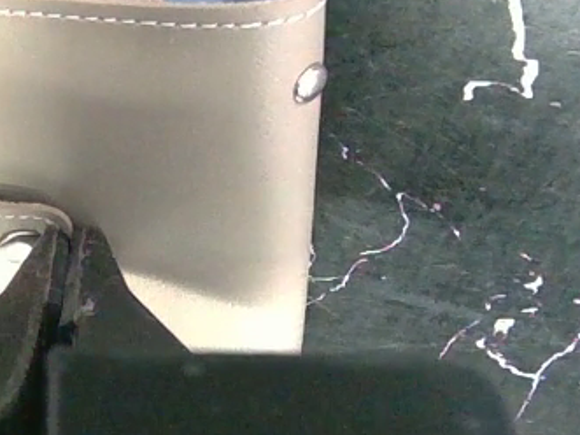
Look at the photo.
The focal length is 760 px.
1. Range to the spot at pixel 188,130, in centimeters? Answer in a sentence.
From where the picture was taken, the spot at pixel 188,130 is about 12.5 cm away.
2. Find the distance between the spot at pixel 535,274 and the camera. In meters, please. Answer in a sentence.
The spot at pixel 535,274 lies at roughly 0.159 m from the camera.
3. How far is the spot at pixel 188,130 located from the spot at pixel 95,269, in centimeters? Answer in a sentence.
The vector from the spot at pixel 188,130 to the spot at pixel 95,269 has a length of 2.8 cm.
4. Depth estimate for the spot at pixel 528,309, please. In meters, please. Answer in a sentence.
Looking through the camera, the spot at pixel 528,309 is about 0.165 m away.
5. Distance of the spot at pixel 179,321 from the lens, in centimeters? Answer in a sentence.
From where the picture was taken, the spot at pixel 179,321 is about 15.5 cm away.
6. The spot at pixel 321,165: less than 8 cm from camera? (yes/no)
no
